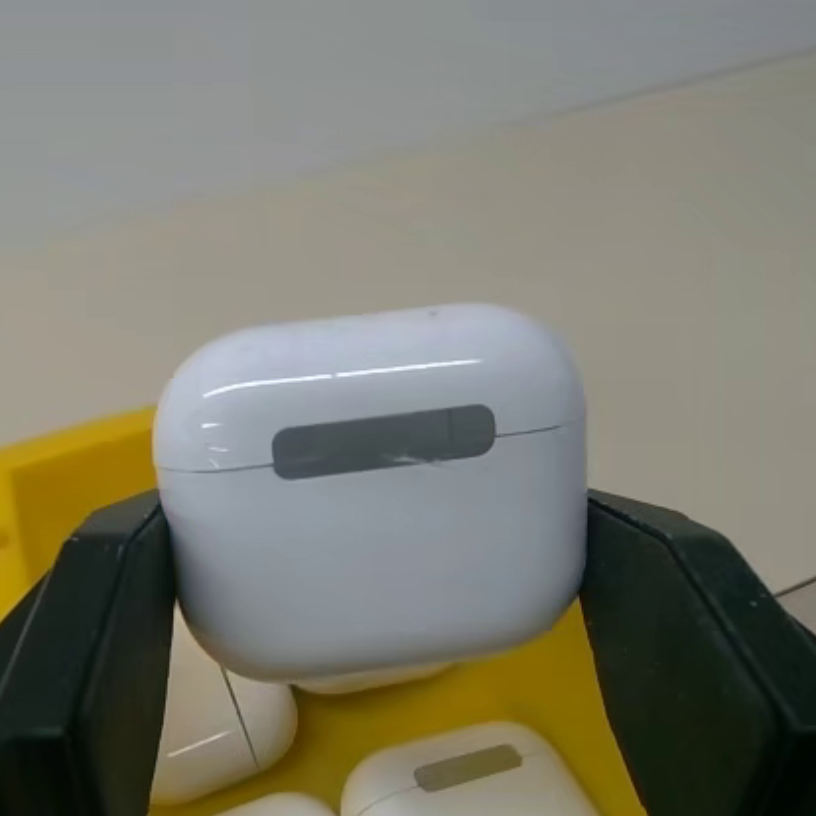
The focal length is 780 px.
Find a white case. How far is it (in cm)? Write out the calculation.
Location: (371, 474)
Edge pixels: (167, 516), (584, 468)
Size in the image = sqrt((584 - 167)**2 + (516 - 468)**2) = 420 px
Actual size ~ 4.8 cm
Distance = focal length * actual size / size in the image = 780 * 4.8 / 420 = 8.9 cm
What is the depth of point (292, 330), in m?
0.09
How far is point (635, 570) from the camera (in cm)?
8.2
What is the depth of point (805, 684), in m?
0.06
